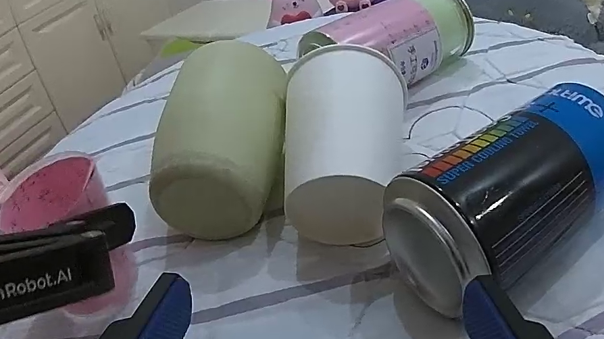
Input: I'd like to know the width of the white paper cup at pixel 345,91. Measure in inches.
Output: 2.2
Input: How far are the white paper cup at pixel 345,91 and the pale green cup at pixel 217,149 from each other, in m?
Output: 0.069
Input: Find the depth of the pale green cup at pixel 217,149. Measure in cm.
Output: 19.5
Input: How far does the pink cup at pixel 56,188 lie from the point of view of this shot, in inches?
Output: 7.2
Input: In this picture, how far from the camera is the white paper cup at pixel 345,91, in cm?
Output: 20.4
